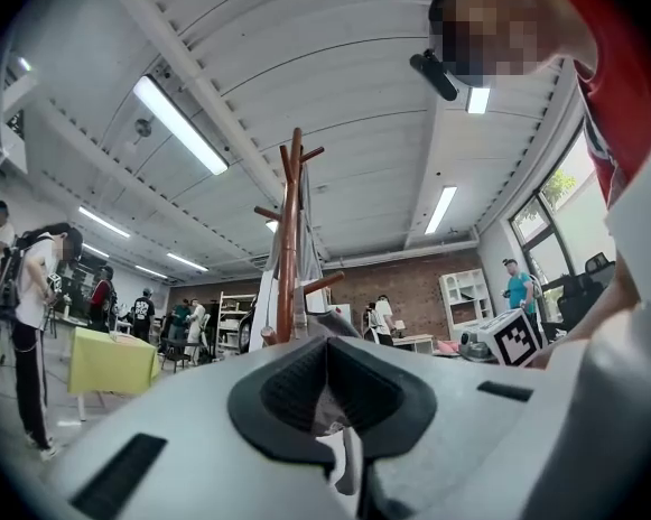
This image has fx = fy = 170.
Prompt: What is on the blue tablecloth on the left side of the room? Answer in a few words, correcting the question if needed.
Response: The tablecloth is yellow-green, not blue.

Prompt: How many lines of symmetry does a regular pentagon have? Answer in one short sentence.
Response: A regular pentagon has five lines of symmetry.

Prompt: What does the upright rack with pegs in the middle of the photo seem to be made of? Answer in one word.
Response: Wood

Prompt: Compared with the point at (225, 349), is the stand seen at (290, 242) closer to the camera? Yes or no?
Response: Yes.

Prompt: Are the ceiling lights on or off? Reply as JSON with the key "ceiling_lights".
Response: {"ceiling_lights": "on"}

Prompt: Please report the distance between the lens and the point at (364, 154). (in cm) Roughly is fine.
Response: Roughly 181 centimeters.

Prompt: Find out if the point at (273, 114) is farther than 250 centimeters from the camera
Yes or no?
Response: No.

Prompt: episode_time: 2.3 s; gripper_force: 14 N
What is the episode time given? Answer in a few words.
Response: 2.3 s

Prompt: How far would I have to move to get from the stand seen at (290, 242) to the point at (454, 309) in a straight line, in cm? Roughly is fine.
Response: Roughly 415 centimeters.

